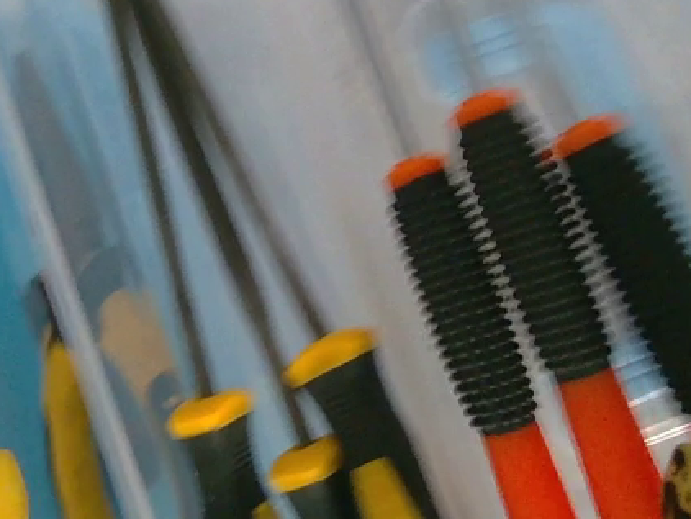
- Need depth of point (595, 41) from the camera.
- About 197 millimetres from the camera.
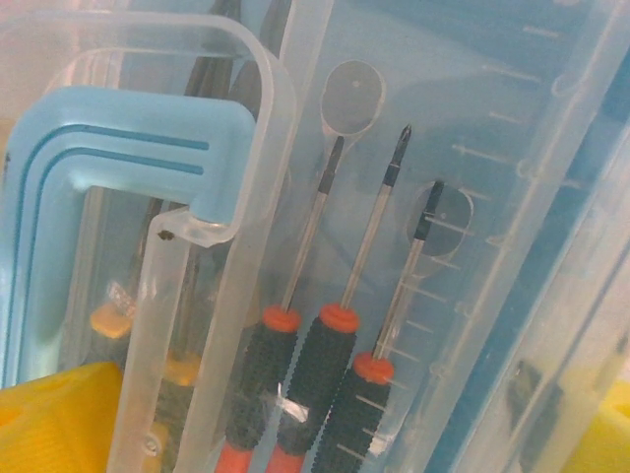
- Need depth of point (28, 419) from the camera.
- About 66 millimetres from the camera.
